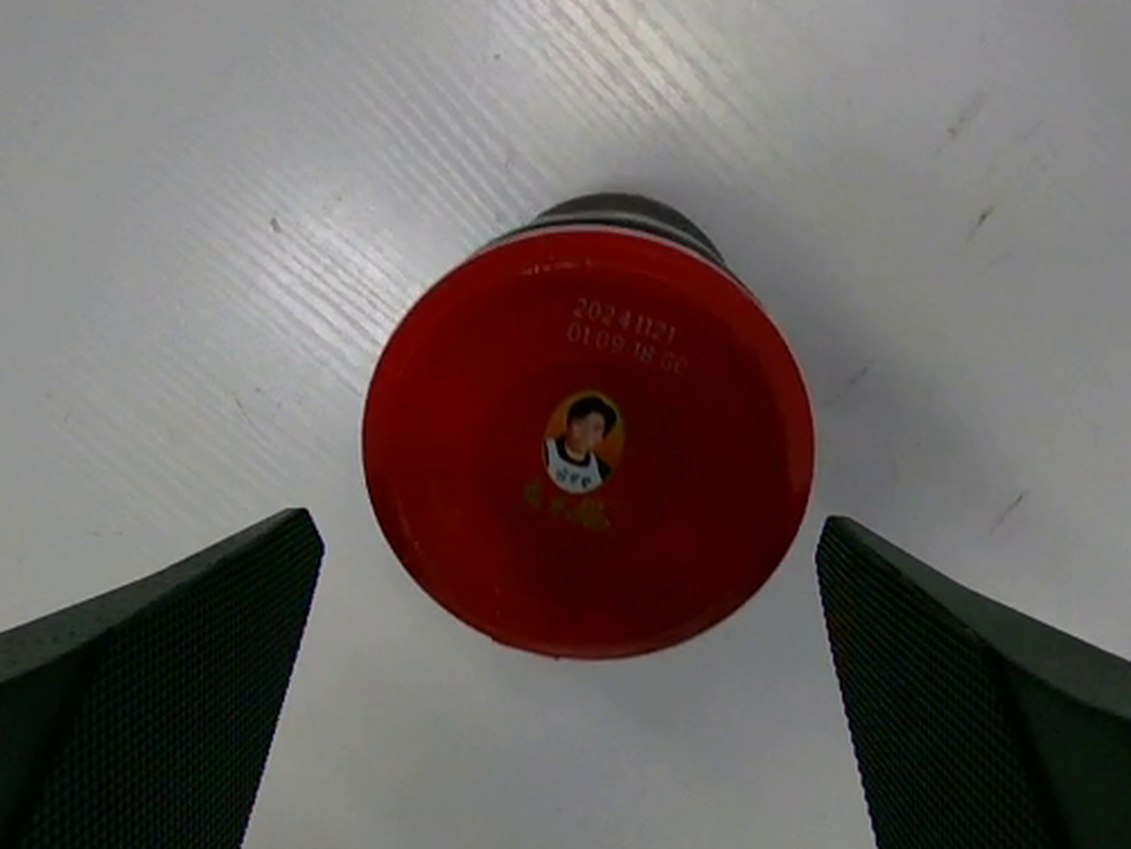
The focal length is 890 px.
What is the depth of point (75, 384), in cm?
26.8
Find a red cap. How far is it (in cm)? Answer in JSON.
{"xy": [588, 439], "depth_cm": 12.6}
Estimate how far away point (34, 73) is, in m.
0.24
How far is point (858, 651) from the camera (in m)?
0.13
